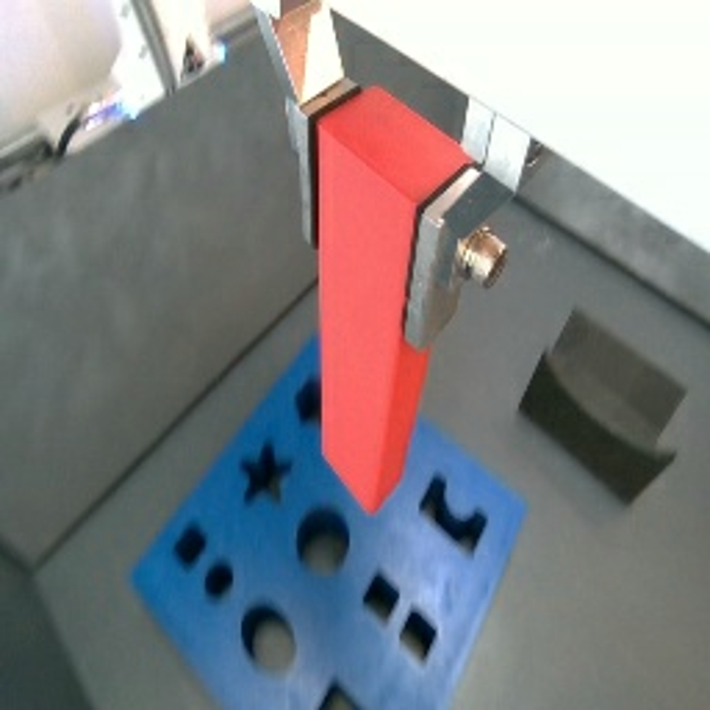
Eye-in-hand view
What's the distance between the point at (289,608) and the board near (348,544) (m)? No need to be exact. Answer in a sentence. The segment joining the point at (289,608) and the board near (348,544) has a length of 0.07 m.
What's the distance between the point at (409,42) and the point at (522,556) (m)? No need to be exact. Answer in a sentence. The segment joining the point at (409,42) and the point at (522,556) has a length of 0.38 m.
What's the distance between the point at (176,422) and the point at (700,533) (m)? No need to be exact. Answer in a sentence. The segment joining the point at (176,422) and the point at (700,533) has a length of 0.51 m.
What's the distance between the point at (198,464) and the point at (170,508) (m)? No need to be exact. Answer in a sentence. The segment joining the point at (198,464) and the point at (170,508) has a length of 0.04 m.
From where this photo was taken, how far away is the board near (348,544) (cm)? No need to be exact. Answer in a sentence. The board near (348,544) appears at a camera distance of 37 cm.
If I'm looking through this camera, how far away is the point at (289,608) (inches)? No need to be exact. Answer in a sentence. The point at (289,608) sits 13 in from the camera.
